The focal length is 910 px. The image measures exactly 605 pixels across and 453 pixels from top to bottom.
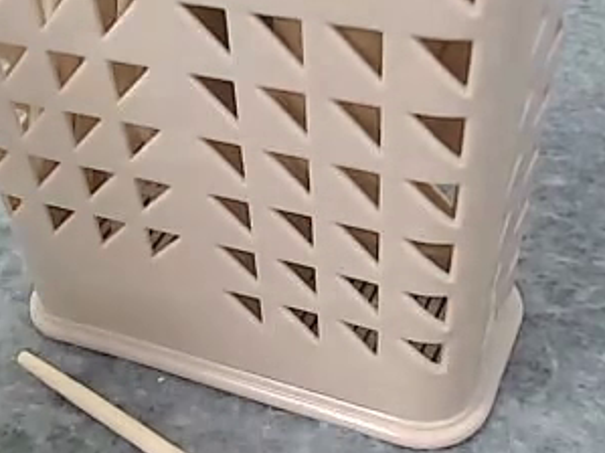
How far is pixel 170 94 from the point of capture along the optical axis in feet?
0.65

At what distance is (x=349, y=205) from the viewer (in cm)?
20.0

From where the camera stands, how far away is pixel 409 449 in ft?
0.74

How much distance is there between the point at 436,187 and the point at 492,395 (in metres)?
0.07

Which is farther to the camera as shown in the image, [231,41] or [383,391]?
[383,391]

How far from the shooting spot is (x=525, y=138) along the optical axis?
201mm

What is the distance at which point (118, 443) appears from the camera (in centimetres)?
23.0

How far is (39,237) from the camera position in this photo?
0.25 meters

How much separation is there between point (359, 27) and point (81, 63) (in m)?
0.07

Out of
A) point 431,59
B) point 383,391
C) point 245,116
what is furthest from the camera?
point 383,391

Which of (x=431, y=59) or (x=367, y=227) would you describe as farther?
(x=367, y=227)

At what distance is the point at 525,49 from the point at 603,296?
0.11 meters

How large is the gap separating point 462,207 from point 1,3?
0.355 ft

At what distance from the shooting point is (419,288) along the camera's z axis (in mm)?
205

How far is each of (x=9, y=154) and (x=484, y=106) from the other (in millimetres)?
123

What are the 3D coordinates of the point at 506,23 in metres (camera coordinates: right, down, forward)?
(0.036, -0.035, 0.168)

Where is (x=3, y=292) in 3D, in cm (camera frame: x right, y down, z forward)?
(-9.1, 2.0, 27.4)

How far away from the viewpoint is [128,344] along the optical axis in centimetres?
25.8

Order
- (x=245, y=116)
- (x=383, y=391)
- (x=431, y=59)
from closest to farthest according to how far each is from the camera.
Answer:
(x=431, y=59) → (x=245, y=116) → (x=383, y=391)

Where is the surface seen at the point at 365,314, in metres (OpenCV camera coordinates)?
(0.015, 0.021, 0.217)

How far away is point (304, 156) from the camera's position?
0.644 feet

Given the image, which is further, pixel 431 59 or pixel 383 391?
pixel 383 391
